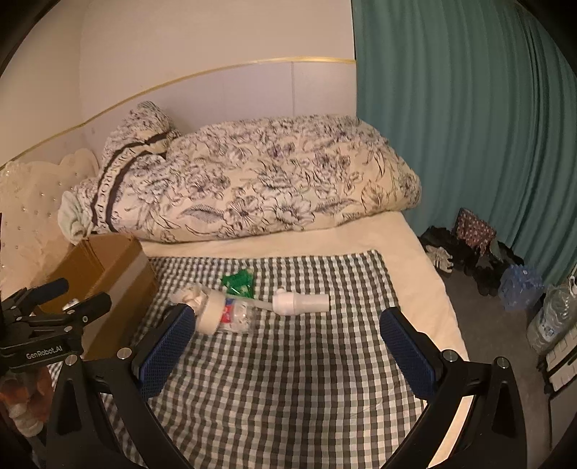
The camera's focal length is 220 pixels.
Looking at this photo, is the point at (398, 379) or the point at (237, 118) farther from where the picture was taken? the point at (237, 118)
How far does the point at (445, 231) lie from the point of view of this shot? 55.9 inches
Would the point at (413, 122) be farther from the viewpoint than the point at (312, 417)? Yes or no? yes
